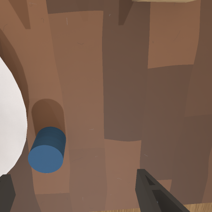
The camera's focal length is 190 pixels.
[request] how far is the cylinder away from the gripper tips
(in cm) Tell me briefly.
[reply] The cylinder is located 7.2 centimeters from the end effector's fingertips.
